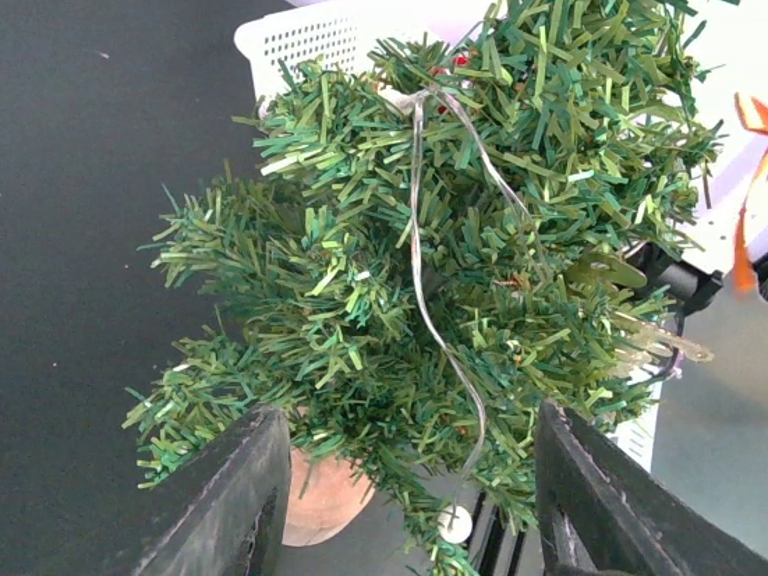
### Lateral offset direction of the white bead at <462, 526> relative to the TCP: left or right? Tell me briefly.
Right!

### How far is the white bead at <462, 526> beyond where the jaws currently end, along the gripper axis? Tell me briefly.
0.095 m forward.

### In the gripper's frame of reference, is the white bead at <462, 526> up or down from the jaws' axis, and how much? Tell me briefly.
You need 0.149 m down.

